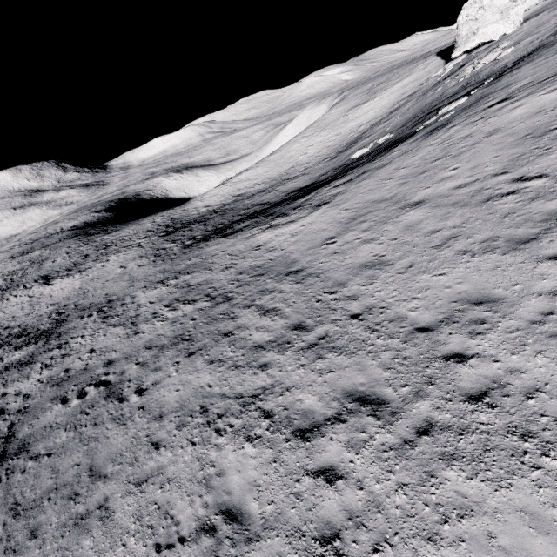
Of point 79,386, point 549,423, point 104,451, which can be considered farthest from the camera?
point 79,386

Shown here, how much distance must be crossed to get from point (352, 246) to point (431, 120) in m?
17.0

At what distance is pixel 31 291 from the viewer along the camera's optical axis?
38.7 meters

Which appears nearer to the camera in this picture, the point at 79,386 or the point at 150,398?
the point at 150,398

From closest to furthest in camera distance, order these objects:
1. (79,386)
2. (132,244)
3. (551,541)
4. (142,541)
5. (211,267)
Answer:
(551,541)
(142,541)
(79,386)
(211,267)
(132,244)

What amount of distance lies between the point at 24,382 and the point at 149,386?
1130cm

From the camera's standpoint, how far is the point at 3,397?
53.5 feet

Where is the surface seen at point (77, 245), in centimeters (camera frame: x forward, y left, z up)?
(5525, 3980, 647)

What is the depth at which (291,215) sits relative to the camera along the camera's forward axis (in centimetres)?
2252

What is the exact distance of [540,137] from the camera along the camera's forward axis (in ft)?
38.8

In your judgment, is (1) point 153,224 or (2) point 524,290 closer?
(2) point 524,290

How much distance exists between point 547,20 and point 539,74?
20.0m

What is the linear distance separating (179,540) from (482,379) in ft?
25.8

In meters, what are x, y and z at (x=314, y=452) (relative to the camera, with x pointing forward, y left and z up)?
(6.74, -0.87, -4.20)

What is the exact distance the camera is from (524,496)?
4.61m

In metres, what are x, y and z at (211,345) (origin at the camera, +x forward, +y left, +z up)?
(12.29, 2.98, -2.98)

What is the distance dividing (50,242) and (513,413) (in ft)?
280

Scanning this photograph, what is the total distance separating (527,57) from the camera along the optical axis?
22.0m

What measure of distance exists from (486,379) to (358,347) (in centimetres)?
321

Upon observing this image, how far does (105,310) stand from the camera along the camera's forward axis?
73.8 ft

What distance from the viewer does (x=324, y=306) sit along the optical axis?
35.6ft

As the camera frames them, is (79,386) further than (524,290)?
Yes

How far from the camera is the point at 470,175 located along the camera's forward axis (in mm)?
12547
